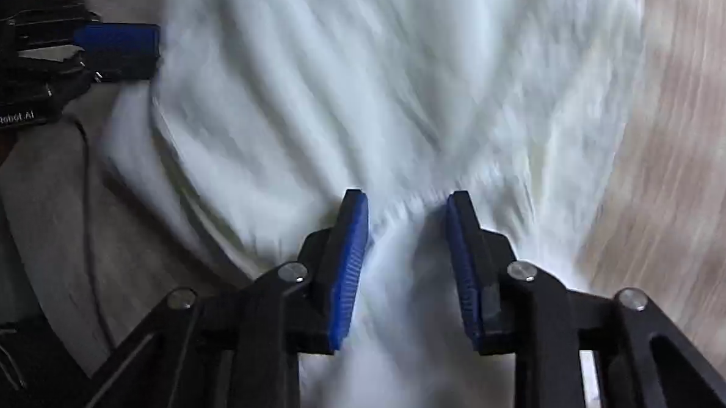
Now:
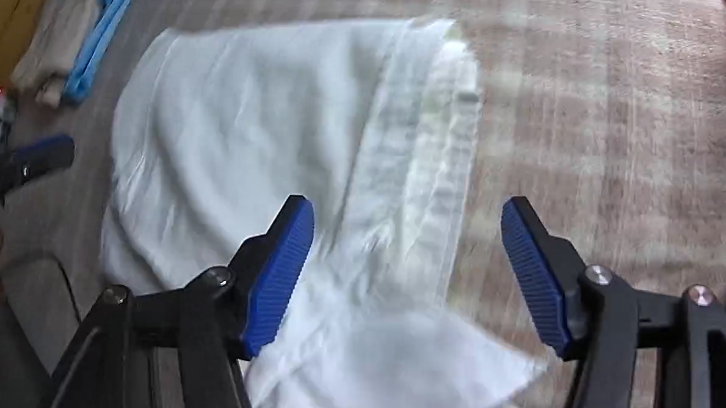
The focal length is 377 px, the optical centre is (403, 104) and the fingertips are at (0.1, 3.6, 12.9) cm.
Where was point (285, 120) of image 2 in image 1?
[414, 5]
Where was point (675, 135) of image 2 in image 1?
out of view
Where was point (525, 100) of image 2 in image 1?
[673, 68]
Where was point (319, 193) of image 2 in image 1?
[449, 97]
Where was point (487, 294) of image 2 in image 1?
[604, 266]
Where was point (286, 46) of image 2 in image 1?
out of view
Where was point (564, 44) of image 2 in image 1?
[710, 25]
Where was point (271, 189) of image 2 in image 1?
[381, 83]
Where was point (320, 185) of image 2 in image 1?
[453, 89]
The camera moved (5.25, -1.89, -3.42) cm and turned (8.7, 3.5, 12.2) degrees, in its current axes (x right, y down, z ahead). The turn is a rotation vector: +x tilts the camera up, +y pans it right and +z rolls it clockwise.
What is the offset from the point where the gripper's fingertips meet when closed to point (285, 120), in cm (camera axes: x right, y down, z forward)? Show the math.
In image 1: (414, 5)
Lens distortion: small
With the camera's turn undone = (414, 5) rotated by (-8.7, -3.5, -12.2) degrees = (376, 66)
Disparity in x = 376 - 285 = 91 px
Pixels from centre = 376 - 403 = -27 px
Depth = (focal length * move right - pixels from centre * move ahead) / disparity = (377 * 5.25 - (-27) * (-3.42)) / 91 = (1979.25 - 92.34) / 91 = 1886.91 / 91 = 20.7 cm
Right of the camera ≈ -6.7 cm
Down from the camera ≈ 0.9 cm
Offset = (right, down, depth) - fingertips = (-6.7, 0.9, 20.7) - (0.1, 3.6, 12.9) = (-6.8, -2.7, 7.8) cm
Would the fingertips close on that exact spot? no
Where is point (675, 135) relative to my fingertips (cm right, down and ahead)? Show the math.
In image 1: out of view, so can't triangulate
Depth ≈ 16.1 cm
Right of the camera ≈ 14.4 cm
Down from the camera ≈ 1.6 cm
Offset = (right, down, depth) - fingertips = (14.4, 1.6, 16.1) - (0.1, 3.6, 12.9) = (14.3, -2.0, 3.2) cm
Would the fingertips close on that exact spot? no
